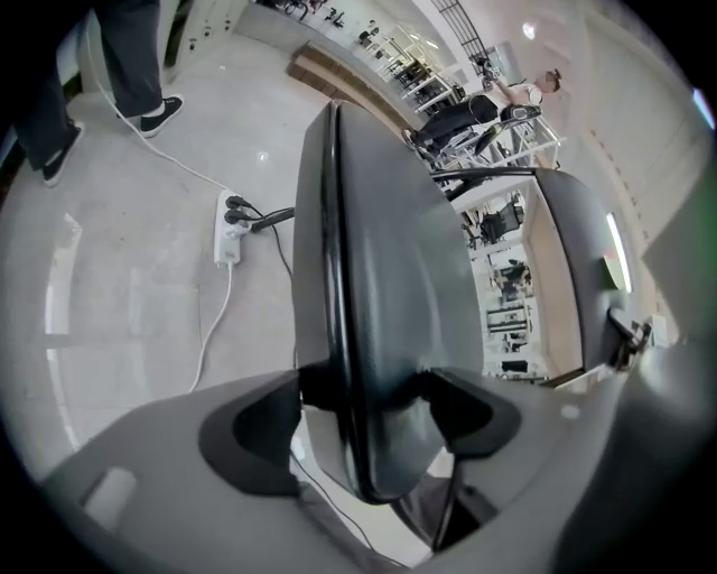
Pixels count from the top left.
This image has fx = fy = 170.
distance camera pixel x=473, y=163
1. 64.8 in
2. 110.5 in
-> 1
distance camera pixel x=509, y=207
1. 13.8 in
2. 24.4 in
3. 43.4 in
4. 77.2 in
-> 4
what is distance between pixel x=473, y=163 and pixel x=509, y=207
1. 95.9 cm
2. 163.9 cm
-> 1
